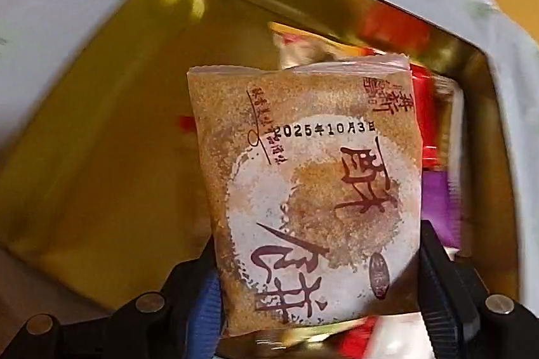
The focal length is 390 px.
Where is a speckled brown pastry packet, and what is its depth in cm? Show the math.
Location: (308, 154)
Edges: (209, 203), (419, 171)
Size in pixels = sqrt((419 - 209)^2 + (203 - 171)^2) = 212 px
True size: about 5.7 cm
Depth = focal length * true size / size in pixels = 390 * 5.7 / 212 = 10.5 cm
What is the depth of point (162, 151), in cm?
22.6
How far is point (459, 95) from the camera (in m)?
0.317
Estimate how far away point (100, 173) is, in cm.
20.2
